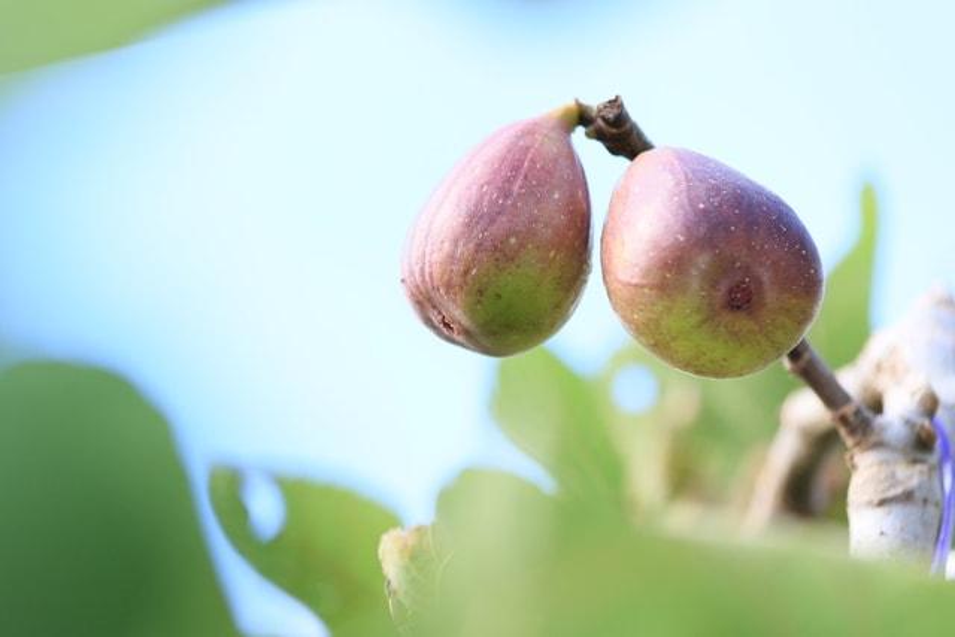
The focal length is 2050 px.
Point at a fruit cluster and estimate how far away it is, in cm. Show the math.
Position in the image: (652, 249)
Edge pixels: (414, 226), (822, 279)
Size in pixels = sqrt((822 - 414)^2 + (279 - 226)^2) = 411 px
Real size ≈ 8.0 cm
Distance from the camera = focal length * real size / size in pixels = 2050 * 8.0 / 411 = 39.9 cm
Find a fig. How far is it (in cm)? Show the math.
Position in the image: (503, 239)
Edge pixels: (461, 343), (563, 108)
Size in pixels = sqrt((563 - 461)^2 + (343 - 108)^2) = 256 px
Real size ≈ 5.1 cm
Distance from the camera = focal length * real size / size in pixels = 2050 * 5.1 / 256 = 40.8 cm
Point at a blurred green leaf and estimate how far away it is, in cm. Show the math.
Position in the image: (849, 293)
Edge pixels: (831, 366), (875, 190)
Size in pixels = sqrt((875 - 831)^2 + (366 - 190)^2) = 181 px
Real size ≈ 5.2 cm
Distance from the camera = focal length * real size / size in pixels = 2050 * 5.2 / 181 = 58.9 cm
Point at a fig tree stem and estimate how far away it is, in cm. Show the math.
Position in the image: (802, 355)
Edge pixels: (581, 102), (864, 436)
Size in pixels = sqrt((864 - 581)^2 + (436 - 102)^2) = 438 px
Real size ≈ 9.3 cm
Distance from the camera = focal length * real size / size in pixels = 2050 * 9.3 / 438 = 43.5 cm
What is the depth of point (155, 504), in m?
0.241
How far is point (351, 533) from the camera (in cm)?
42.8
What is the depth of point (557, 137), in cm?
42.0
